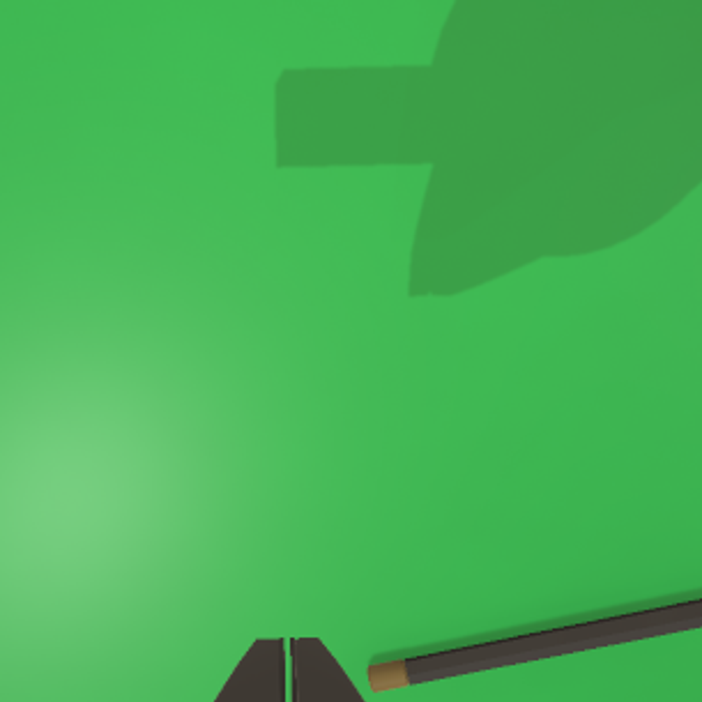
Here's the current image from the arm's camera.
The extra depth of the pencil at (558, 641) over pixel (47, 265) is 5 cm.
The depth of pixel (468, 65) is 18 cm.
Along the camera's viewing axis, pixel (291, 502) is 21 cm out.
